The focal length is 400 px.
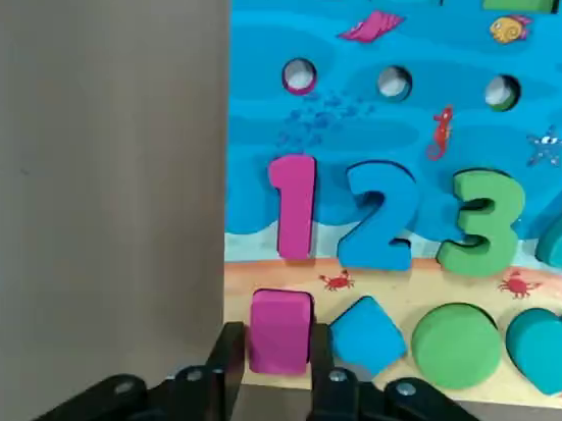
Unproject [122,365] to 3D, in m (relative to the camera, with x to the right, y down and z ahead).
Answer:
(-0.068, 0.067, 0.172)

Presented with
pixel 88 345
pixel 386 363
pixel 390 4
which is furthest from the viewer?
pixel 88 345

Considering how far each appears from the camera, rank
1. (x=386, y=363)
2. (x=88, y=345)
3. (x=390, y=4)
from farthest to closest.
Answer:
(x=88, y=345), (x=386, y=363), (x=390, y=4)

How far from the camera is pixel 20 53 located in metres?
0.14

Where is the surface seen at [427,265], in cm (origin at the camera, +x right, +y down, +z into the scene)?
(5.4, 2.0, 14.2)

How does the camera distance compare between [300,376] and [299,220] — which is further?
[300,376]

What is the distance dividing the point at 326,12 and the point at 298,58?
0.02 m

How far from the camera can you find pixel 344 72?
12.9 centimetres

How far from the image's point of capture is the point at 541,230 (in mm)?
136

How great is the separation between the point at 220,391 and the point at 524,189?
120 mm

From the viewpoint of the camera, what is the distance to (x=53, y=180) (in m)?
0.15

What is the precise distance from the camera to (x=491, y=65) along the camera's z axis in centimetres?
12.5

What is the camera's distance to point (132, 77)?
14.3 centimetres

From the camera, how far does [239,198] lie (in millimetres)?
142

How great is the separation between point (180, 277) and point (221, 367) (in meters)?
0.05

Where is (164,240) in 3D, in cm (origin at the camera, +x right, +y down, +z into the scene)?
(-4.5, 1.2, 15.7)

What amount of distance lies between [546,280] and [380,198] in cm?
7.0

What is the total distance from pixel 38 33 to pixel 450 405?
0.570 ft

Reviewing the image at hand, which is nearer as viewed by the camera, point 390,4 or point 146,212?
point 390,4

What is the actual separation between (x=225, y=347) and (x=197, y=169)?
0.06 meters

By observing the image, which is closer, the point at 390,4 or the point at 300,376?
the point at 390,4

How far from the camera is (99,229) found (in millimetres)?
158

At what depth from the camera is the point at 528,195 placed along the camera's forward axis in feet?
0.44
